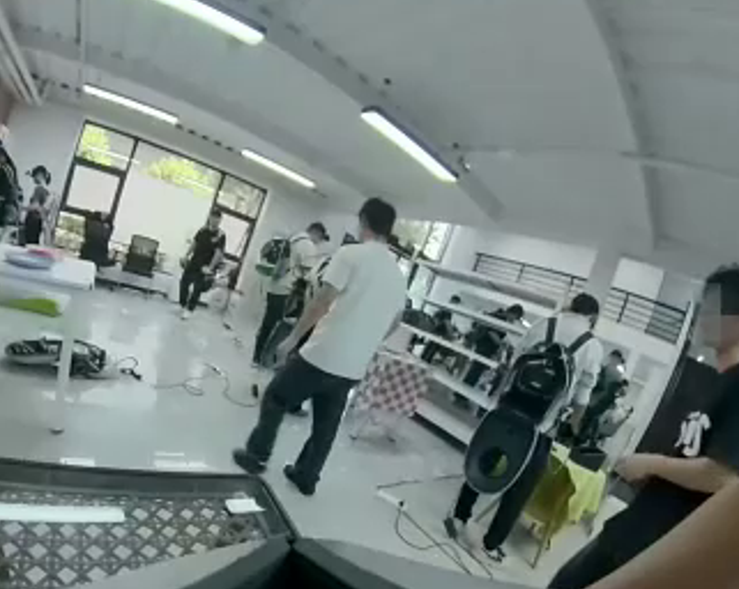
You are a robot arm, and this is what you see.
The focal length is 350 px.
Question: In three-dimensional space, how far apart are the spot at 107,284 and the spot at 132,463? Report lengths in centimeters.
Answer: 464

Question: Is the spot at 134,63 set back farther from the camera than the spot at 408,235?
Answer: No

Question: How much extra depth does the spot at 242,242 have over the spot at 132,463? Report lengths in centimeters.
Answer: 433

Question: Is the spot at 394,127 nearer the camera than the spot at 546,571, or is it the reverse?
Answer: spot at 546,571

Question: please estimate depth for the spot at 107,284
Report lengths in centimeters.
Answer: 461

